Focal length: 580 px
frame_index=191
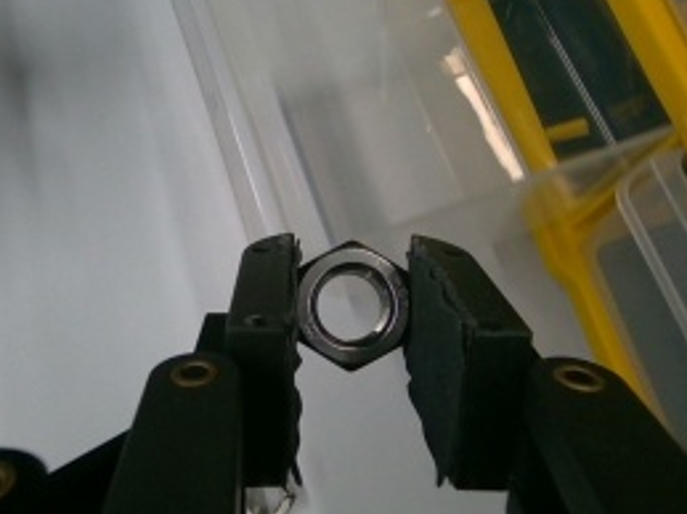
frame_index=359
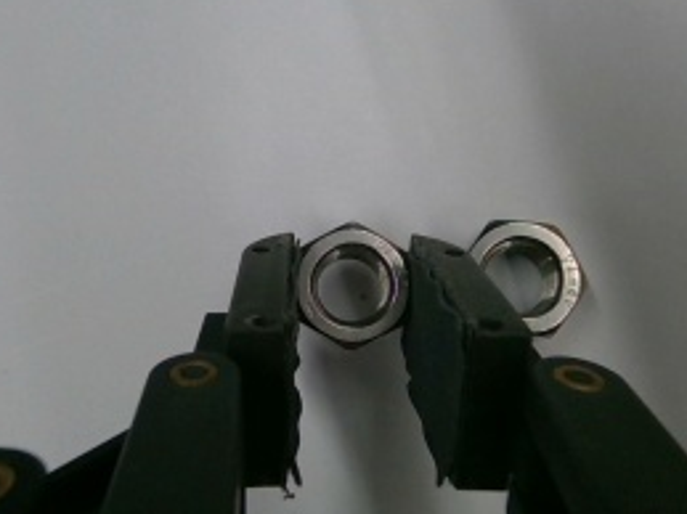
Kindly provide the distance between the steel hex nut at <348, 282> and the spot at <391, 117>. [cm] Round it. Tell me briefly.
Estimated: 4 cm.
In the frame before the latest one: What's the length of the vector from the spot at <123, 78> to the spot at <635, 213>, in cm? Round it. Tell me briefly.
Around 24 cm, point to point.
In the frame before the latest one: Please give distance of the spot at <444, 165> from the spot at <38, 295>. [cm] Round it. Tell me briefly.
~20 cm
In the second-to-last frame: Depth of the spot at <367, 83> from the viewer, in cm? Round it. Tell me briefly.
The spot at <367, 83> sits about 28 cm away.
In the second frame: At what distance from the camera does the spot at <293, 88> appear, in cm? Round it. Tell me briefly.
Its depth is about 13 cm.
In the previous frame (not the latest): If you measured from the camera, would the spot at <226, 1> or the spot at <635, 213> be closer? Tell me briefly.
The spot at <635, 213>, by the look of it.
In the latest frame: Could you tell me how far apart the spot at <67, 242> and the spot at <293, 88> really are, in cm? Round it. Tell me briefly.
Straight line: 6 cm.
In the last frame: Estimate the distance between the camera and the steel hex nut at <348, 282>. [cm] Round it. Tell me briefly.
About 11 cm.
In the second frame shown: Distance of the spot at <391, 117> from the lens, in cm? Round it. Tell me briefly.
It's 13 cm away.
